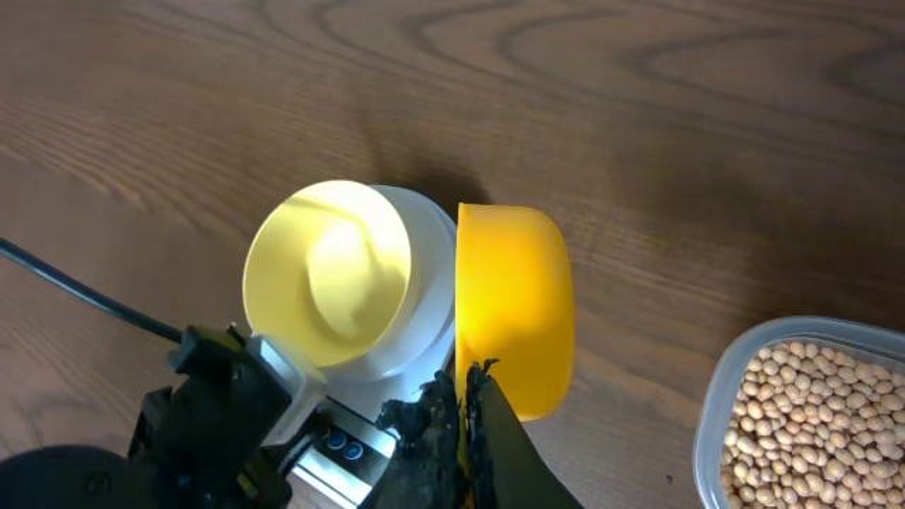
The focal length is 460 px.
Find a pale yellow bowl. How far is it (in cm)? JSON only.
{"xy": [328, 276], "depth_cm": 33.0}
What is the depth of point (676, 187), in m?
0.318
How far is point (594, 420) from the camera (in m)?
0.294
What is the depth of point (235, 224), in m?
0.423
